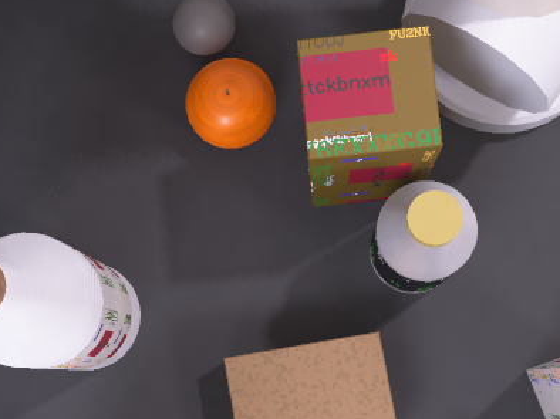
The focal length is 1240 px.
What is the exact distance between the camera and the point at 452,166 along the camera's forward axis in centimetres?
87.5

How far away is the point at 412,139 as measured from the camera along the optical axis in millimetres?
683

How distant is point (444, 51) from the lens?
2.569 ft

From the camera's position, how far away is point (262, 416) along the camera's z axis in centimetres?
81.4

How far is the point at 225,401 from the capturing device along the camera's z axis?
85.9 centimetres

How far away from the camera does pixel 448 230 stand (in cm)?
68.6

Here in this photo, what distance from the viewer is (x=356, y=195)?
837 mm

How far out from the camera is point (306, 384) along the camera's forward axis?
0.815 meters

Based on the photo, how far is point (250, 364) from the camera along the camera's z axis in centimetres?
81.8
